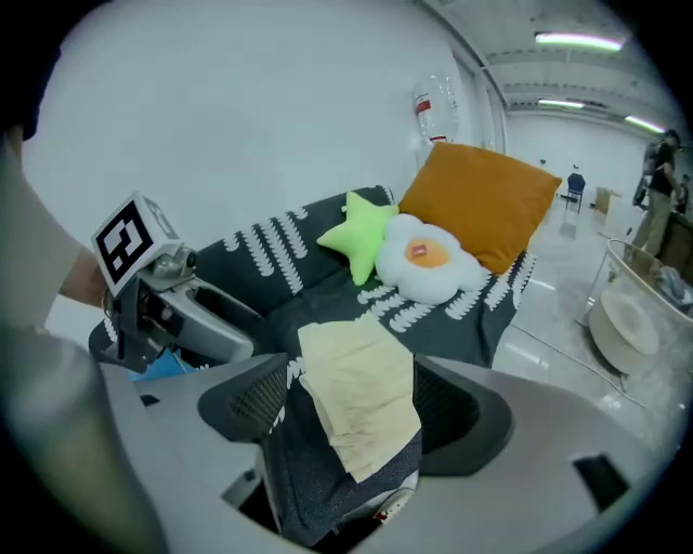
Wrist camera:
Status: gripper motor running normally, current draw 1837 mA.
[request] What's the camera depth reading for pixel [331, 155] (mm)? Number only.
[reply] 619
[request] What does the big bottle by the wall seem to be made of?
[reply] It seems to be made of clear plastic.
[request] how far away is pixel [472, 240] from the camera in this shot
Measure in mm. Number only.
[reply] 432
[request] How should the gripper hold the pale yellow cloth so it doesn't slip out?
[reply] Pinch it firmly between both jaws
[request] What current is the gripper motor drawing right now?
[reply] The gripper motor is drawing 1837 mA.
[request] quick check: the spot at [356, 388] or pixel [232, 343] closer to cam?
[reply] pixel [232, 343]
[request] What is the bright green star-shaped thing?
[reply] A plush star pillow
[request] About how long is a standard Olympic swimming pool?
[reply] An Olympic swimming pool is 50 metres long.
